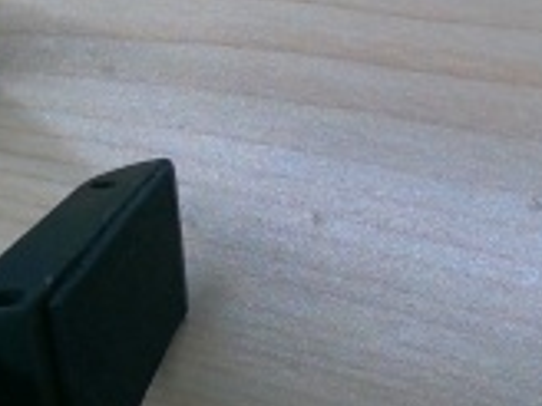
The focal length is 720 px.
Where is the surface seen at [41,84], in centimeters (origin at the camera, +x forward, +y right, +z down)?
(12.8, -3.8, -2.0)

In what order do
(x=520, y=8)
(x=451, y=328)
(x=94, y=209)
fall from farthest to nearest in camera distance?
(x=520, y=8)
(x=451, y=328)
(x=94, y=209)

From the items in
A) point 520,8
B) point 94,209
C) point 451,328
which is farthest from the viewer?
point 520,8

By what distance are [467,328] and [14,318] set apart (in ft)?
0.198

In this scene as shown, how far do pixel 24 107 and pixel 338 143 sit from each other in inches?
2.08

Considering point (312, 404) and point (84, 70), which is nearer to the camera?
point (312, 404)

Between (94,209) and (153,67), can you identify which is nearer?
(94,209)

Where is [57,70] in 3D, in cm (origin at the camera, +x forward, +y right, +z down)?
(12.9, -3.5, -2.3)

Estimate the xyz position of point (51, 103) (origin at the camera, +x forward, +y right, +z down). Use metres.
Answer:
(0.126, -0.036, -0.017)

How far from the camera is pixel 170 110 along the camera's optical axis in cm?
12.2

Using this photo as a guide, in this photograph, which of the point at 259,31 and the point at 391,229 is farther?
the point at 259,31

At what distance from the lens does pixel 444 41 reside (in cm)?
12.0

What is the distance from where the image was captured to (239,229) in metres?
0.110

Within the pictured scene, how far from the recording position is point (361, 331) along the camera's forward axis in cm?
10.0

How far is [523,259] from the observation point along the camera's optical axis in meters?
0.100

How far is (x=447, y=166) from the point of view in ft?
0.358

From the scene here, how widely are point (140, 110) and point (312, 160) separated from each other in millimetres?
30

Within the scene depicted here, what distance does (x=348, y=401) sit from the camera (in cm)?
9.6

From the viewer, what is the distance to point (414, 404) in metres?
0.094

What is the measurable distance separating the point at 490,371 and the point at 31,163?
7.8cm

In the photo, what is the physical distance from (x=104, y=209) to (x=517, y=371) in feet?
0.187

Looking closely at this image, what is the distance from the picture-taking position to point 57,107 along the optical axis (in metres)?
0.125

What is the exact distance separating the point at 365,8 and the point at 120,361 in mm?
77
